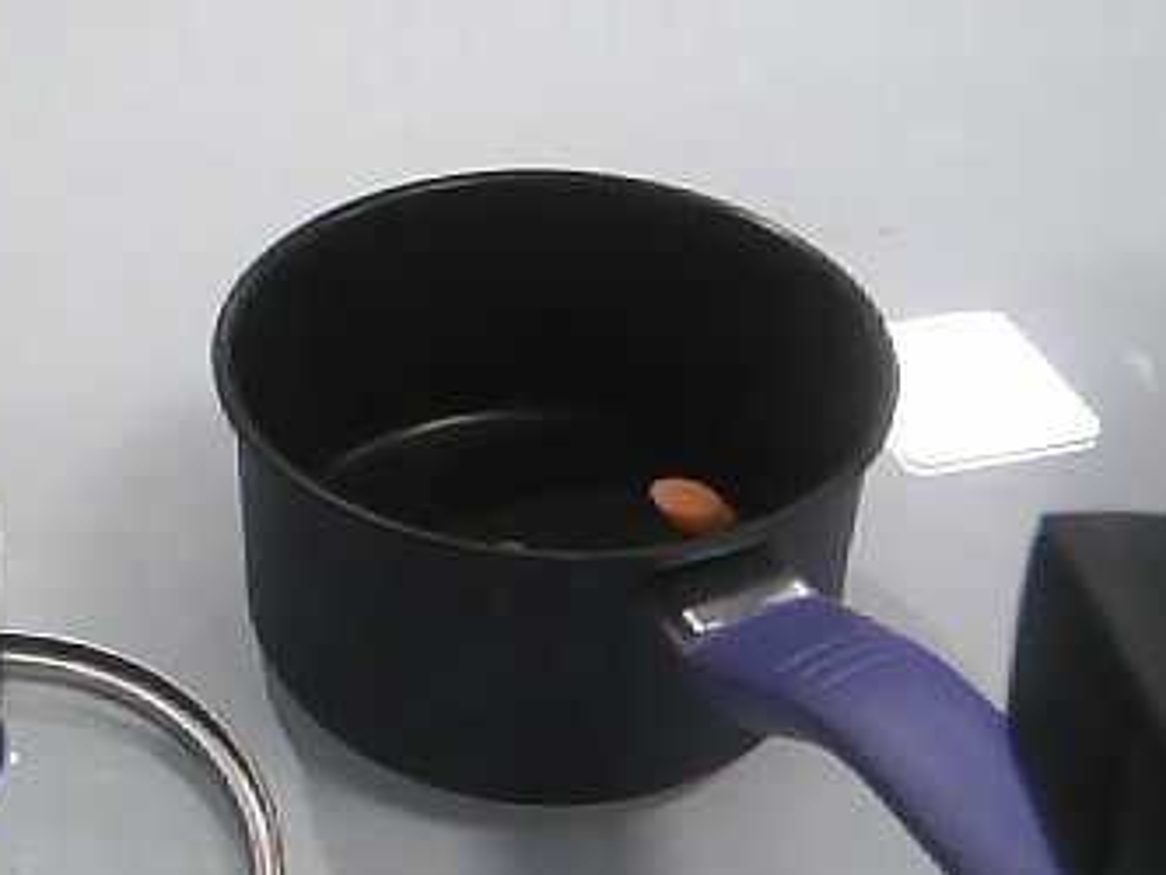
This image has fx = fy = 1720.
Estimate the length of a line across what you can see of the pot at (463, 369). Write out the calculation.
Real span ≈ 14.3 cm
Edge pixels: (630, 797), (843, 272)
Apparent span = √((843 − 630)² + (797 − 272)²) = 567 px
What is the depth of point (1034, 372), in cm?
57.0
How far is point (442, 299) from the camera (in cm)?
51.3
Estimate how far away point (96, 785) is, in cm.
41.5
